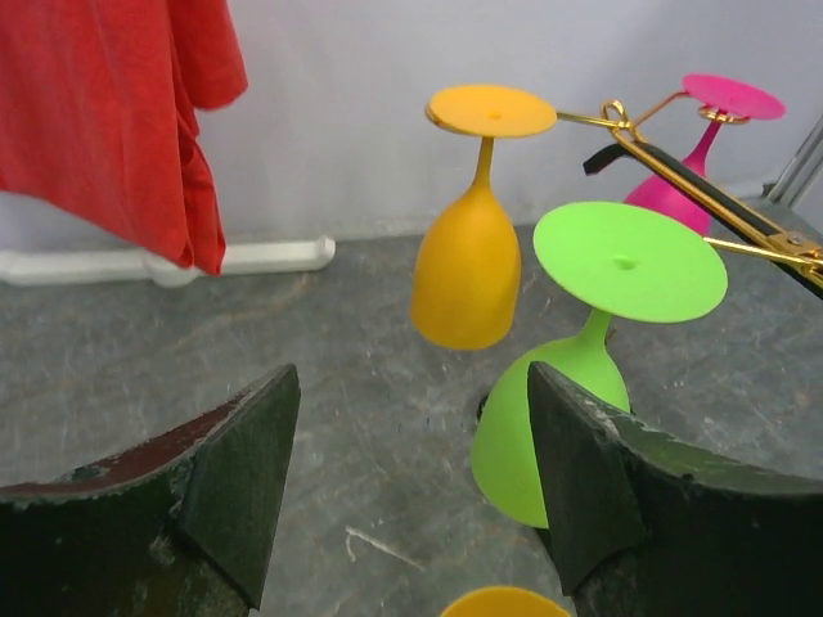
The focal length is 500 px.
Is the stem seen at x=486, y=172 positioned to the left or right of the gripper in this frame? right
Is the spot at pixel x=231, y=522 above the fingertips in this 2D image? no
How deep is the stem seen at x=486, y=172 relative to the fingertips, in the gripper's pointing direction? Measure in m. roughly 0.192 m
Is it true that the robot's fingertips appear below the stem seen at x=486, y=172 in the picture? yes
